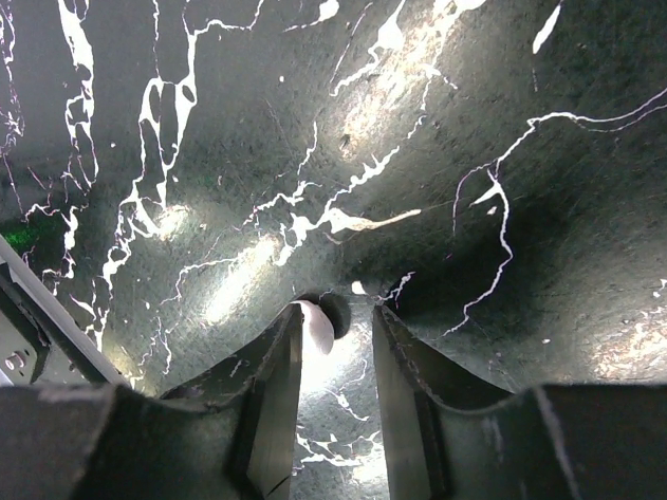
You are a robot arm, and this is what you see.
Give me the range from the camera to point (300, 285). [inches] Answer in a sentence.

Point (300, 285) has a depth from the camera of 6.5 in.

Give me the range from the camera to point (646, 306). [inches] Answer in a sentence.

Point (646, 306) has a depth from the camera of 4.2 in.

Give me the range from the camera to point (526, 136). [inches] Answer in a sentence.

Point (526, 136) has a depth from the camera of 4.2 in.

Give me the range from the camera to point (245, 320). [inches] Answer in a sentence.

Point (245, 320) has a depth from the camera of 7.5 in.

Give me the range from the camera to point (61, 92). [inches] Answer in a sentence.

Point (61, 92) has a depth from the camera of 7.6 in.

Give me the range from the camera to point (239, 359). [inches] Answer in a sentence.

Point (239, 359) has a depth from the camera of 3.6 in.

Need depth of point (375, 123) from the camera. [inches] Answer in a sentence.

The estimated depth of point (375, 123) from the camera is 5.0 in.

